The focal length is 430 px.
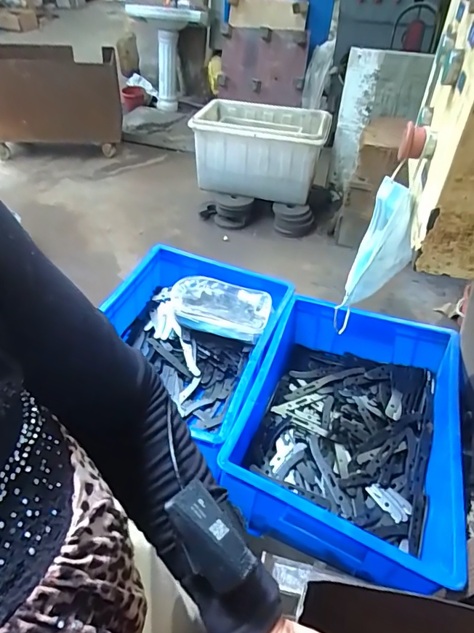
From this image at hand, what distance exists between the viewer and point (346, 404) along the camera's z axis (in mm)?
725

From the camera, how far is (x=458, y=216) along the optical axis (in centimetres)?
38.1

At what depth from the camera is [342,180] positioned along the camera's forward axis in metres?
2.353

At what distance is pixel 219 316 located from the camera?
2.635 feet

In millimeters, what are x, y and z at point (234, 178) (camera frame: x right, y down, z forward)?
(-13, -716, 2234)

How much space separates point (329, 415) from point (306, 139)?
5.442 ft

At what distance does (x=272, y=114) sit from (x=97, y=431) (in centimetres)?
230.8

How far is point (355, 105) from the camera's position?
222.9 centimetres

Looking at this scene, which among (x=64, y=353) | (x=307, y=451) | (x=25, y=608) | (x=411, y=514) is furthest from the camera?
(x=307, y=451)

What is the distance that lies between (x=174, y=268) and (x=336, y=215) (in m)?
1.534

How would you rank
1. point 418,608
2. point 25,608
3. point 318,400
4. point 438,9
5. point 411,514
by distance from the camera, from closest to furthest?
point 25,608, point 418,608, point 411,514, point 318,400, point 438,9

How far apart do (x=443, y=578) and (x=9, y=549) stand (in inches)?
17.91

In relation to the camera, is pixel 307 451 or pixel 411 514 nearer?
pixel 411 514

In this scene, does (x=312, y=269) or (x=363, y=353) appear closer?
(x=363, y=353)

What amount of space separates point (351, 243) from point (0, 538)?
2.164 m

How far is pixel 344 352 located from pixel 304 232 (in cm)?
159.0

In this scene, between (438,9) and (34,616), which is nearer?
(34,616)

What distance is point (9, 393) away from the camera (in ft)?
0.666

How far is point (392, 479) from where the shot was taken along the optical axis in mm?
632

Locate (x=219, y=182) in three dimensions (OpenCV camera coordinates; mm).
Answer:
(-91, -714, 2289)

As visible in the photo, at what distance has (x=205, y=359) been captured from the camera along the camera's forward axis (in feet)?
2.709

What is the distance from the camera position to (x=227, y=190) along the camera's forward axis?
228.5 centimetres

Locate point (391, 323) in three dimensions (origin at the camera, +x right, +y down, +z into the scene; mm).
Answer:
(273, 12, 760)
